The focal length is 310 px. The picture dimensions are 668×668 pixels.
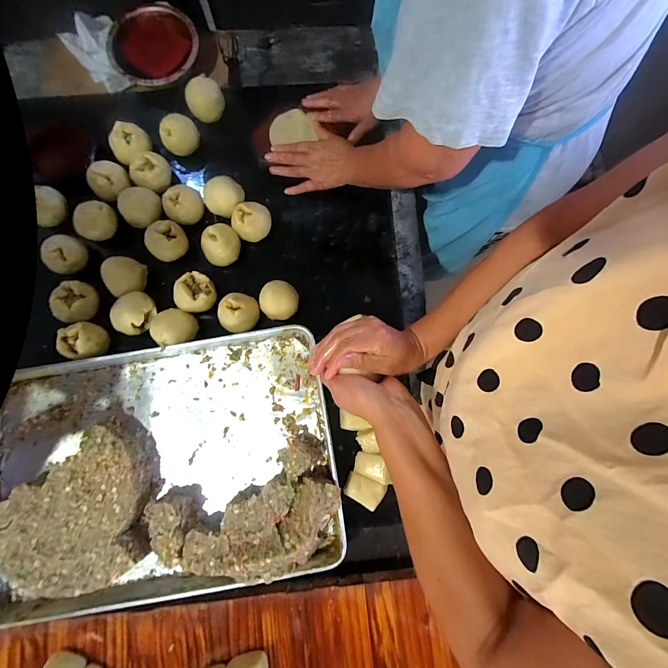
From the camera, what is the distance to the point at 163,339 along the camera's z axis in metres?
0.553

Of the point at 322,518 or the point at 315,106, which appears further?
the point at 315,106

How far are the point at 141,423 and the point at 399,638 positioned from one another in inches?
22.40

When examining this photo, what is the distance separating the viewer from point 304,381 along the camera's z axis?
582mm

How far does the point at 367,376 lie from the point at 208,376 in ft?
1.146

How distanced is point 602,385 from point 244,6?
3.259 feet

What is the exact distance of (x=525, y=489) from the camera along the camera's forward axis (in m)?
0.207

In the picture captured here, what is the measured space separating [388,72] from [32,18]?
1.030 meters

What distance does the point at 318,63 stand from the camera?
722 millimetres

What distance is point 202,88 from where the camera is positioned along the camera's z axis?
24.62 inches

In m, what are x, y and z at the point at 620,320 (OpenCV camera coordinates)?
(0.174, -0.008, 0.191)

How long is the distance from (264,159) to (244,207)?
0.399 ft

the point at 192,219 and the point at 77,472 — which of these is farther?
the point at 192,219

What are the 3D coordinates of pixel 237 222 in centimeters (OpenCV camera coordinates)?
(-18.0, -20.9, 58.6)

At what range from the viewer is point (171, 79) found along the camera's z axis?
0.650 meters

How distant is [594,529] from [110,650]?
0.745 meters

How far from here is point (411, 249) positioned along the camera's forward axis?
655 mm

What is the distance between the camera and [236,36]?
72.7cm

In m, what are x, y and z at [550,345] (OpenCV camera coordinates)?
(0.155, 0.008, 0.225)

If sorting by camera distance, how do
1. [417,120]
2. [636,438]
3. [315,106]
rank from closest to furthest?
[636,438], [417,120], [315,106]

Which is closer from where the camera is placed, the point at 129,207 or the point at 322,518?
the point at 322,518

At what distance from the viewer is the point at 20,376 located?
57.1 centimetres

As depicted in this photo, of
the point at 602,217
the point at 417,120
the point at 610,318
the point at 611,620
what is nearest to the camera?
the point at 611,620
